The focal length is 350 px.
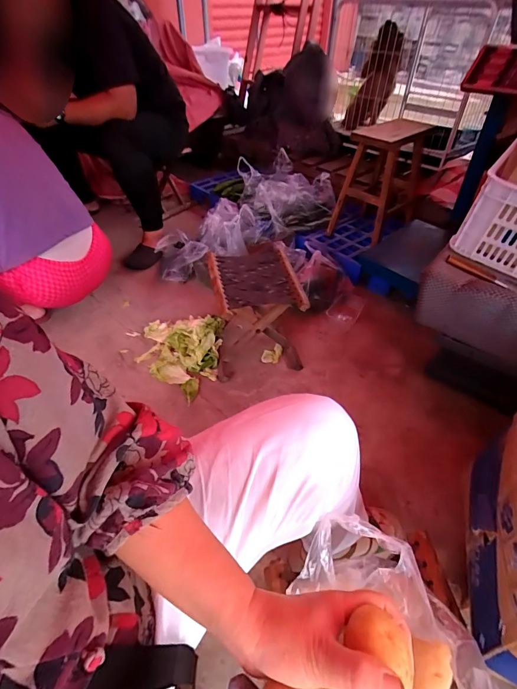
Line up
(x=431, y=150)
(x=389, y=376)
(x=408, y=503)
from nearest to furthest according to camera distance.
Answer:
(x=408, y=503), (x=389, y=376), (x=431, y=150)

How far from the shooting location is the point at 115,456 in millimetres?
301

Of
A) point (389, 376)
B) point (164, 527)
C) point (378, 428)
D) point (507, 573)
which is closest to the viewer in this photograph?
point (164, 527)

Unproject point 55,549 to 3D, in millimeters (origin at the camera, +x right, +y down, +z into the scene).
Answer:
(-145, 146, 252)

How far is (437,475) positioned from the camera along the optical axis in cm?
86.9

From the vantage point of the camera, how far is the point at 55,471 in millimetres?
253

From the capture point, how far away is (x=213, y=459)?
0.431m

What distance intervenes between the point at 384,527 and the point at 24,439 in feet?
2.486

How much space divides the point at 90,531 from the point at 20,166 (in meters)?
1.486

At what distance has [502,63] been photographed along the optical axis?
3.588 feet

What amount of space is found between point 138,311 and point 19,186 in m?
0.620

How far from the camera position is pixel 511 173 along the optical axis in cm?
69.7

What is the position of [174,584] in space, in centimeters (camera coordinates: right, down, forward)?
(-6.7, 19.1, 28.2)

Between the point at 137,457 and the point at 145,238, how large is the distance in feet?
6.336

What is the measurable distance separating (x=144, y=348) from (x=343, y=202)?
1317 mm

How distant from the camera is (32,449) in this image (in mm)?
238

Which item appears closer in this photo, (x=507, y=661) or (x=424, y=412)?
(x=507, y=661)

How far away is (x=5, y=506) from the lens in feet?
0.716

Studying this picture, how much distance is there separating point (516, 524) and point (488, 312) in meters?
0.471

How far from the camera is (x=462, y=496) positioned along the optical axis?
829mm

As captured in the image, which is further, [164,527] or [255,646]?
[164,527]

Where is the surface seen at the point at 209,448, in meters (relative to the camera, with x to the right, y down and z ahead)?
(-0.062, 0.130, 0.444)

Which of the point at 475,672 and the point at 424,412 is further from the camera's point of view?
the point at 424,412
